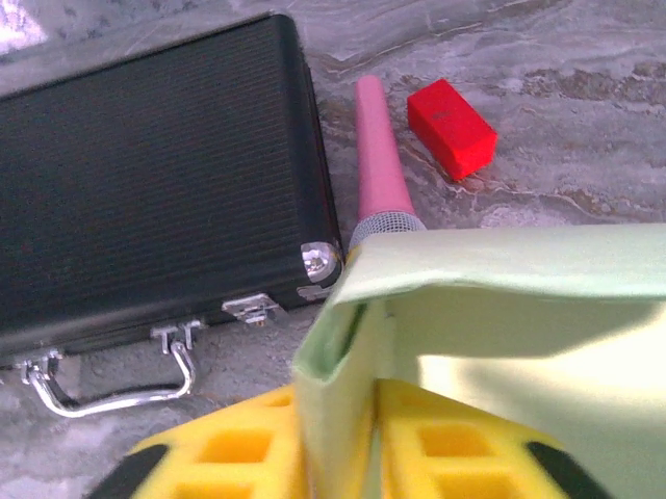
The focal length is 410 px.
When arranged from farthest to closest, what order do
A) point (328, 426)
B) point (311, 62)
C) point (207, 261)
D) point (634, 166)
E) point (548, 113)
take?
point (311, 62), point (548, 113), point (634, 166), point (207, 261), point (328, 426)

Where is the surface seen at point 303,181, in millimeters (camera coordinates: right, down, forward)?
(-19, -37, 221)

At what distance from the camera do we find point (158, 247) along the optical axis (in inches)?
8.77

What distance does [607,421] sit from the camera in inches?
4.65

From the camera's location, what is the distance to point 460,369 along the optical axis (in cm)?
11.8

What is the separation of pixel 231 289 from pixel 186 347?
0.185 feet

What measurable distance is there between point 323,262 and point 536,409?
11.5 centimetres

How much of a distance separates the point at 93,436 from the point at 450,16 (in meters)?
0.408

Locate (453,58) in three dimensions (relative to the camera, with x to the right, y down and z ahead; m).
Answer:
(0.090, -0.150, 0.318)

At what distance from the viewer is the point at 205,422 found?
70 mm

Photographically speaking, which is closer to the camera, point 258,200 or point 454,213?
point 258,200

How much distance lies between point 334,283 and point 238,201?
0.069 meters

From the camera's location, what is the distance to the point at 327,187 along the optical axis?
247 mm

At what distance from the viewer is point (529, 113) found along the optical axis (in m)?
0.284

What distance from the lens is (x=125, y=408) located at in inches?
10.20

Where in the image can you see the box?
[500, 301]

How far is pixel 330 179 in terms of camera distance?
276 millimetres

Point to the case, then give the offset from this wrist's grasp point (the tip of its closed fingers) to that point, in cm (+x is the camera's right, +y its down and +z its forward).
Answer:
(146, 177), offset (-11.7, -7.9, 15.2)
